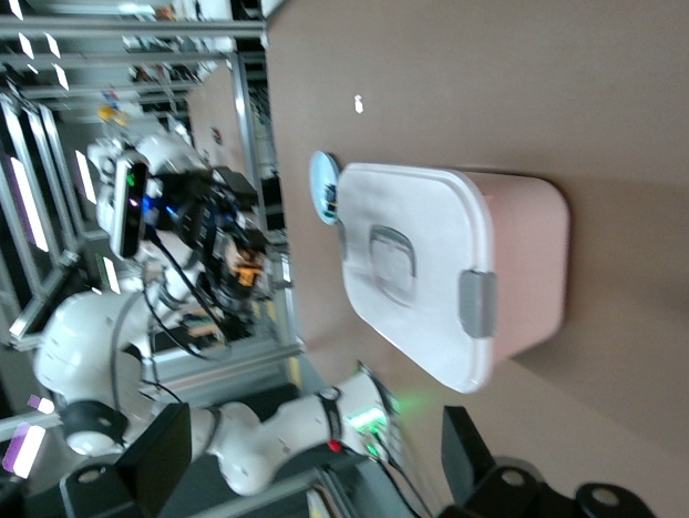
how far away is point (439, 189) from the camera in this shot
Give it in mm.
410

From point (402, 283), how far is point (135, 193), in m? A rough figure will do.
0.31

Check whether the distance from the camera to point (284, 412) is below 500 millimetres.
no

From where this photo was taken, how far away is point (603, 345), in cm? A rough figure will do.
45

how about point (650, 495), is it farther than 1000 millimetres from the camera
no

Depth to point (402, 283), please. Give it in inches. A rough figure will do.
20

